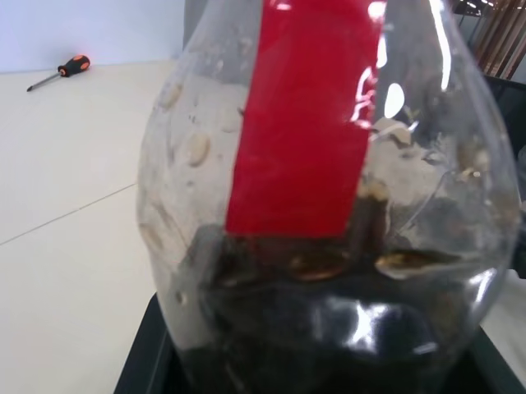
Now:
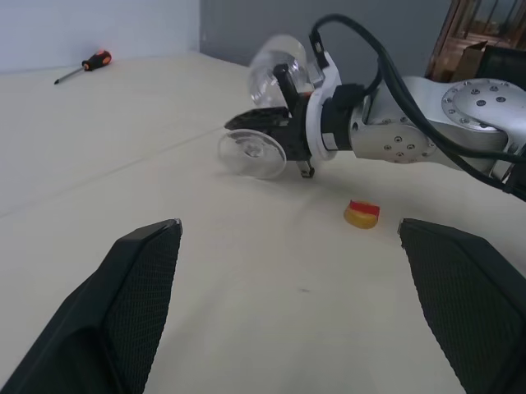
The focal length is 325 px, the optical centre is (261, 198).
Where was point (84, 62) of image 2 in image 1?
[60, 68]
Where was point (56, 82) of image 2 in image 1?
[29, 89]
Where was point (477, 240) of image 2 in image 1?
on the gripper
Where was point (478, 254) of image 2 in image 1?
on the gripper
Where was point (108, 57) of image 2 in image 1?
[86, 62]
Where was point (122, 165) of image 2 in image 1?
[107, 190]
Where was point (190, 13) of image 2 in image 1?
[174, 19]
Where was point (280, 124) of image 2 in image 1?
moved
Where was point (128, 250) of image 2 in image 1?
on the gripper
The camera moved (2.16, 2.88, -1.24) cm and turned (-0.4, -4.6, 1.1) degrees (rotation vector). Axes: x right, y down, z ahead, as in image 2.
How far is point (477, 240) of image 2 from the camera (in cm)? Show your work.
Match in image 1: it moves with the camera, so can't triangulate
Depth ≈ 7.5 cm
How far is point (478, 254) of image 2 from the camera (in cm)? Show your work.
Match in image 1: it moves with the camera, so can't triangulate
Depth ≈ 7.0 cm
